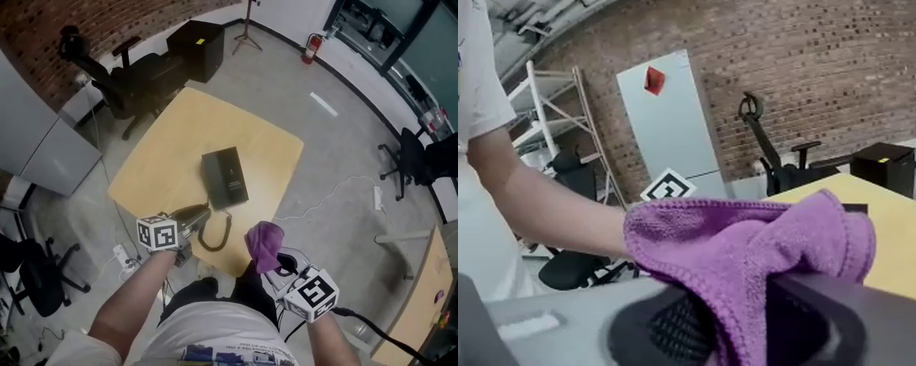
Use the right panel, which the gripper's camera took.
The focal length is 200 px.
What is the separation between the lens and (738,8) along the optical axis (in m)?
1.346

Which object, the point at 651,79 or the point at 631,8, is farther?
the point at 631,8

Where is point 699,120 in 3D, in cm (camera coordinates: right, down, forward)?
(6.7, -39.5, 125.0)

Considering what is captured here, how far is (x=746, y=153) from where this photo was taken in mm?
1823

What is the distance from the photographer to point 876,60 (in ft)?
3.620

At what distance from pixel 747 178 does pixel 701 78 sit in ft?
3.393

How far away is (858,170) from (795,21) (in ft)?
4.615

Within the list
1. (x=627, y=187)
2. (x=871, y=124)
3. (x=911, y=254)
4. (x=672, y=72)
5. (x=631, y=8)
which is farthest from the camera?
(x=627, y=187)

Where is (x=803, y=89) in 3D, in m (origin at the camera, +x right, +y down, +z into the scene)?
(0.993, -0.836, 1.449)

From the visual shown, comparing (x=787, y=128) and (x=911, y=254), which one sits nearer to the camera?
(x=911, y=254)

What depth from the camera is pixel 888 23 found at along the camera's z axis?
0.910 meters

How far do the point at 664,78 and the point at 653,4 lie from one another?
1.075 m

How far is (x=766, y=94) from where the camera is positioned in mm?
1568

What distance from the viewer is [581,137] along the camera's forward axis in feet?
7.238

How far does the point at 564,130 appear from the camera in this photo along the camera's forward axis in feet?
7.171

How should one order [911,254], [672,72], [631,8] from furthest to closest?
[631,8] → [672,72] → [911,254]

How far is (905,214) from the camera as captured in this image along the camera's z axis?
0.309 m

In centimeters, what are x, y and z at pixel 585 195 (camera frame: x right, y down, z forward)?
(-69.5, 8.5, 136.8)

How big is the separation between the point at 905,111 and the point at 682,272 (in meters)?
2.482

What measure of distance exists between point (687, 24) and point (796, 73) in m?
1.086

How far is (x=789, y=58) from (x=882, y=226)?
5.415 feet

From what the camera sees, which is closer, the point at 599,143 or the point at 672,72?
the point at 672,72

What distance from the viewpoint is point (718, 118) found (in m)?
1.769
